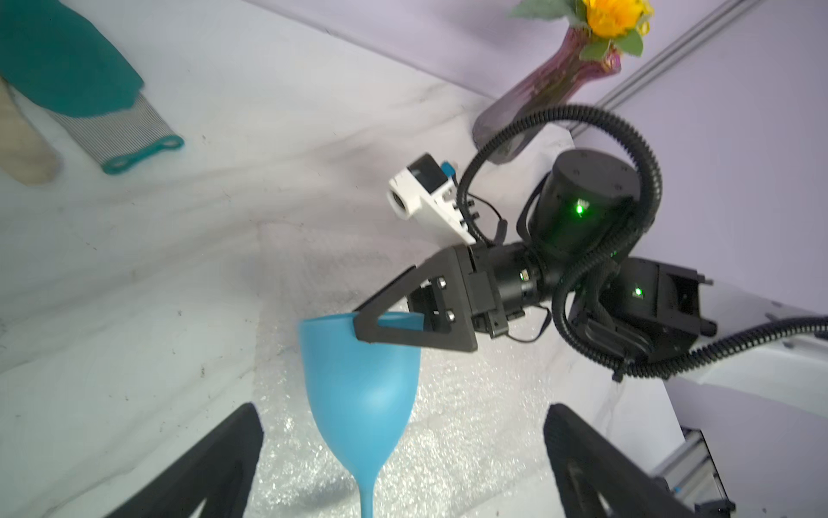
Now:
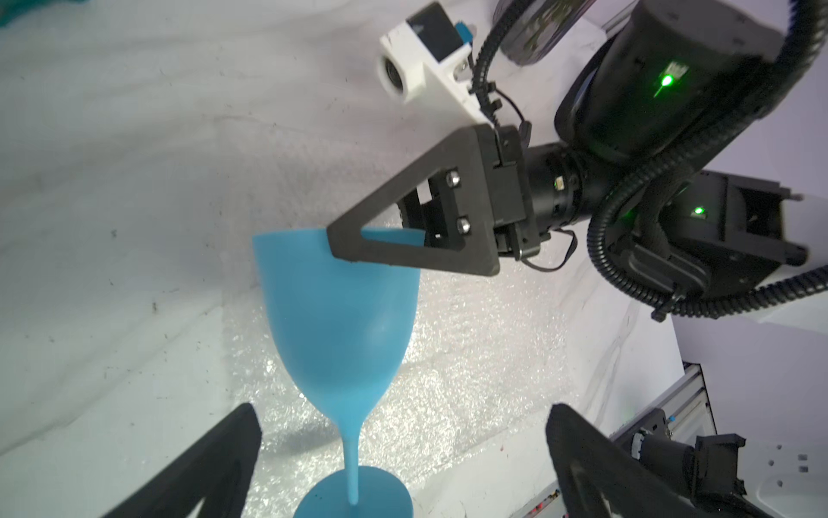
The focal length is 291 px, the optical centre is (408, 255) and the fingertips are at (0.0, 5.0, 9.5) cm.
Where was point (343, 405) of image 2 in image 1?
[360, 458]
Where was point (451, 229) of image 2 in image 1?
[442, 318]
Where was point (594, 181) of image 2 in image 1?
[551, 271]
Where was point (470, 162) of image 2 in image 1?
[452, 272]
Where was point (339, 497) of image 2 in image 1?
out of view
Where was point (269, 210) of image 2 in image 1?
[295, 291]
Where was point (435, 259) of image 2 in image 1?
[431, 339]
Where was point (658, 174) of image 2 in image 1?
[590, 268]
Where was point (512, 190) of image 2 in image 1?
[483, 288]
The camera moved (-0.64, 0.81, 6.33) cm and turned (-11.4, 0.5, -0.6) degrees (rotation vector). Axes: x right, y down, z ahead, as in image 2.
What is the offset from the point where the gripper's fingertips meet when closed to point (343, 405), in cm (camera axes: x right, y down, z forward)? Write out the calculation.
Match in image 1: (360, 458)
Lens distortion: small, but non-square pixels can throw off triangulation
Estimated depth ≈ 15.8 cm
Right of the camera ≈ -3.5 cm
Down from the camera ≈ 7.7 cm
Offset = (right, down, depth) − fingertips = (-3.5, 7.7, 15.8) − (0.0, 5.0, 9.5) = (-3.5, 2.7, 6.3) cm
Would closing now pinch that exact spot? no
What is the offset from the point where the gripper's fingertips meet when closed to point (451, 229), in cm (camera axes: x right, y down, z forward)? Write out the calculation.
Match in image 1: (442, 318)
Lens distortion: small, but non-square pixels can throw off triangulation
Estimated depth ≈ 14.2 cm
Right of the camera = (x − centre x) × depth ÷ focal length = (451 − 408) × 14.2 ÷ 291 = 2.1 cm
Down from the camera = (y − centre y) × depth ÷ focal length = (229 − 255) × 14.2 ÷ 291 = -1.3 cm
Offset = (right, down, depth) − fingertips = (2.1, -1.3, 14.2) − (0.0, 5.0, 9.5) = (2.1, -6.3, 4.7) cm
Would closing now pinch that exact spot? no
